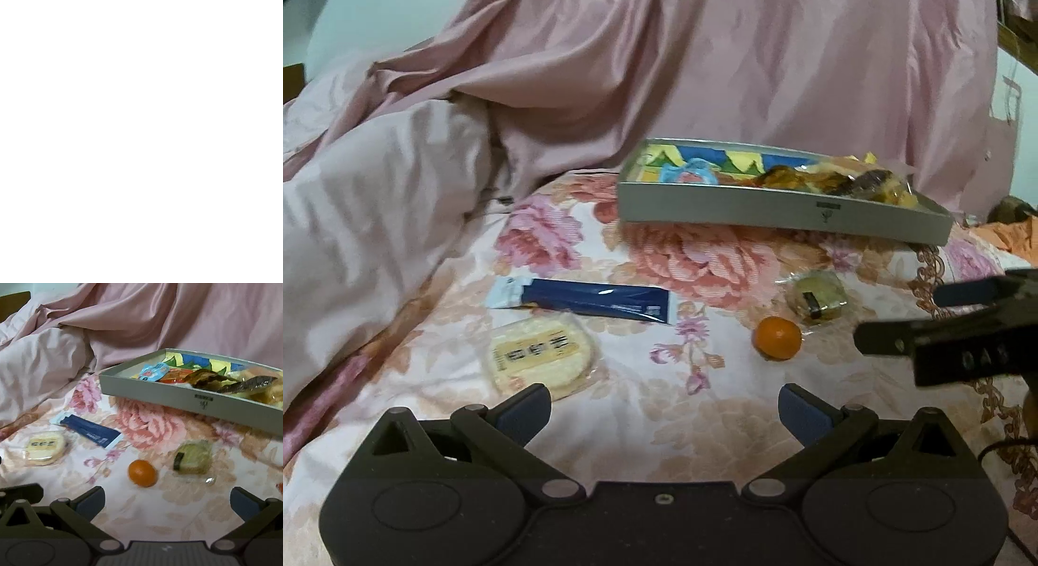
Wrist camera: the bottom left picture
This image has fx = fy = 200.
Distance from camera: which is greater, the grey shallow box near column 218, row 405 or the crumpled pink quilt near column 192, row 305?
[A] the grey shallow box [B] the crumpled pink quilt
[B] the crumpled pink quilt
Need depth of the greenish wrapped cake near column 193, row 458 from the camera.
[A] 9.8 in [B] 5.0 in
[A] 9.8 in
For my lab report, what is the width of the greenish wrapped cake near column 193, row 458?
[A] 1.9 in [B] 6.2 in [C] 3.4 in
[A] 1.9 in
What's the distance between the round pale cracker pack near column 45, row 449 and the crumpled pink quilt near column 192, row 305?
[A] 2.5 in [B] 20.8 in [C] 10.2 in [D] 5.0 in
[B] 20.8 in
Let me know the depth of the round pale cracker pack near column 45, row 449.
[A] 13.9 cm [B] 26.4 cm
[B] 26.4 cm
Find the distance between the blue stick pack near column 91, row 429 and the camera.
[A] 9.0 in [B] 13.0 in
[B] 13.0 in
